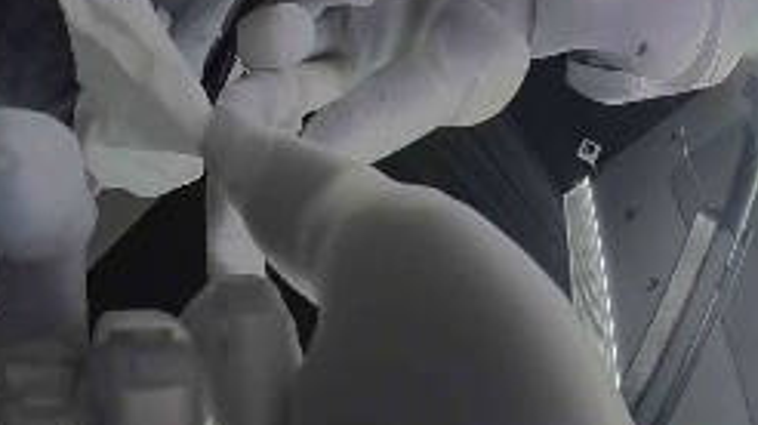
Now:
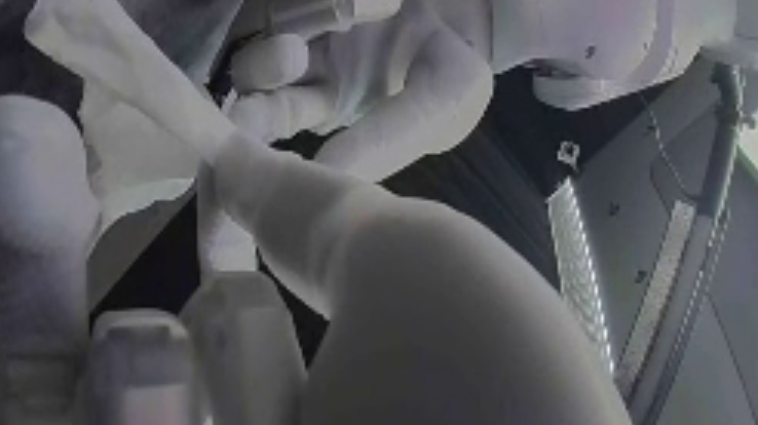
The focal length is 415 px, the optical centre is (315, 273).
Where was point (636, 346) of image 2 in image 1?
[644, 358]
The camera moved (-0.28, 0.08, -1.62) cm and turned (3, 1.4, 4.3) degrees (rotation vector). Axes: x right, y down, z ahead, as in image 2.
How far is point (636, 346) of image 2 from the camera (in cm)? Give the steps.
Same point in image 1: (644, 358)
Lens distortion: too large to triangulate
Depth by eye ≈ 63.8 cm
